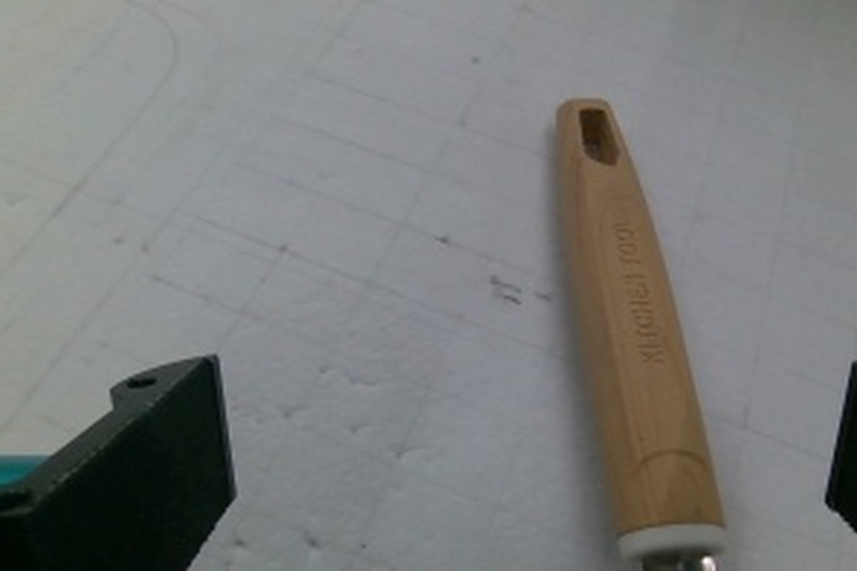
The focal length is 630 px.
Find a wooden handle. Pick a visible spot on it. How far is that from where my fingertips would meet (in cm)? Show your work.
Where the fingertips would meet: pixel (520, 389), depth ~ 11.4 cm
Wooden handle: pixel (644, 392), depth ~ 12.5 cm
Ahead = object depth - fingertip depth = 12.5 - 11.4 = 1.1 cm
Right of the fingertips ~ 2.6 cm
Down from the fingertips ~ 0.1 cm
Total distance = sqrt(ahead**2 + right**2 + down**2) = sqrt(1.1**2 + 2.6**2 + 0.1**2) = 2.8 cm
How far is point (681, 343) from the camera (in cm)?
13.5
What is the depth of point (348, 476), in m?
0.132
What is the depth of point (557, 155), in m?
0.177
